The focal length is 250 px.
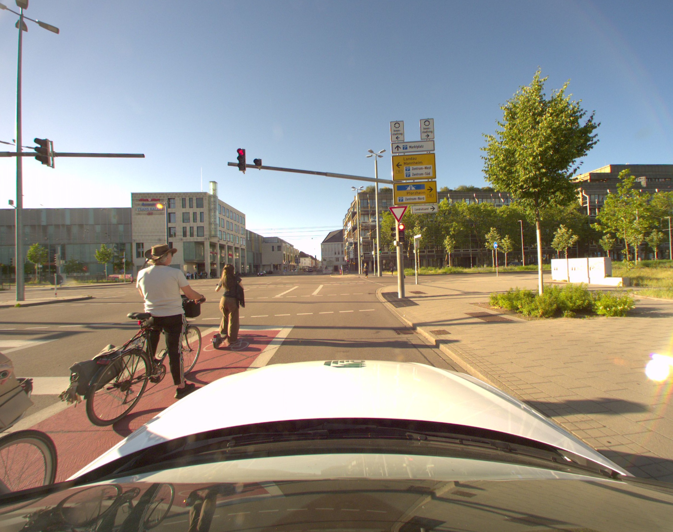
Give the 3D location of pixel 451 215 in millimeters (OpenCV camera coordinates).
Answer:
(25489, -11193, 58442)

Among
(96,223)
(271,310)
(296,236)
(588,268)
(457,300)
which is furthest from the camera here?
(96,223)

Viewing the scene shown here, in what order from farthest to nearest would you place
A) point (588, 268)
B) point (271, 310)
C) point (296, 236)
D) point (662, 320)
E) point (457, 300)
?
point (296, 236) → point (588, 268) → point (457, 300) → point (271, 310) → point (662, 320)

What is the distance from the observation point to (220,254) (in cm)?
6889

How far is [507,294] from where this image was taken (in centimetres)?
732

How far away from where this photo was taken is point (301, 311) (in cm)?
859

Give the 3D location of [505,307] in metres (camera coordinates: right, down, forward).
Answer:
(4.72, 1.21, 7.22)

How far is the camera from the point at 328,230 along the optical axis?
37.4m

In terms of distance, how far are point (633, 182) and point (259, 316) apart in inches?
1033

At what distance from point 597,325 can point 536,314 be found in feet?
3.92

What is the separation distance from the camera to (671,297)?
7.47m

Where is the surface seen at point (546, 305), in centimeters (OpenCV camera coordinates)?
(501, 99, 614)

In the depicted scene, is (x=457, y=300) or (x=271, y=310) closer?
(x=271, y=310)

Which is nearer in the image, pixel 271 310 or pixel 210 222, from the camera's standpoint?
pixel 271 310

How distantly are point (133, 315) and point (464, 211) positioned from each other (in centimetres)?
6716

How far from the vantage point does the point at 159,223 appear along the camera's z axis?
60.7 meters

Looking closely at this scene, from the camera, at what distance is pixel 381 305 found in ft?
30.8

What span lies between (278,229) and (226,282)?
29836 millimetres

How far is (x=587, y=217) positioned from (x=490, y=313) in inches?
3055

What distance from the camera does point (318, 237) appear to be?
37.1m

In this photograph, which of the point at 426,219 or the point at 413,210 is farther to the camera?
the point at 426,219

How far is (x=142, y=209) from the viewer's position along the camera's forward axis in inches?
2371

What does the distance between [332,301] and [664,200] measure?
305 ft
